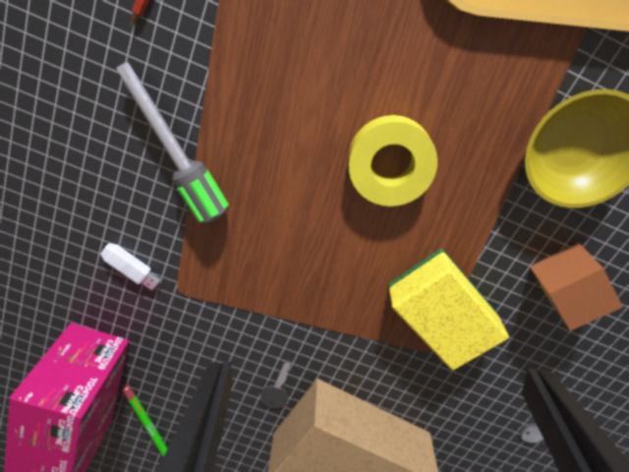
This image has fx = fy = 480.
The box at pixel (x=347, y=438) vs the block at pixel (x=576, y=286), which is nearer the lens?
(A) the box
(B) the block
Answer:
B
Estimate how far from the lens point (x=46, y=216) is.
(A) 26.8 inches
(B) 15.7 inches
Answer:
B
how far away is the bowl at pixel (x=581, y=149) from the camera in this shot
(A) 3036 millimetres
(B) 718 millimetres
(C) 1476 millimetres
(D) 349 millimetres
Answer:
D
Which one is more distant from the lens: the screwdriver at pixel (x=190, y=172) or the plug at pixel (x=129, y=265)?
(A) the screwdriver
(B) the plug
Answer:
B
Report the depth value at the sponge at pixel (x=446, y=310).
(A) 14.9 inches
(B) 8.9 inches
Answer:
A
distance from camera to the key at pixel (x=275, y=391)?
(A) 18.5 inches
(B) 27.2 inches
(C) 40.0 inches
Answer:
A
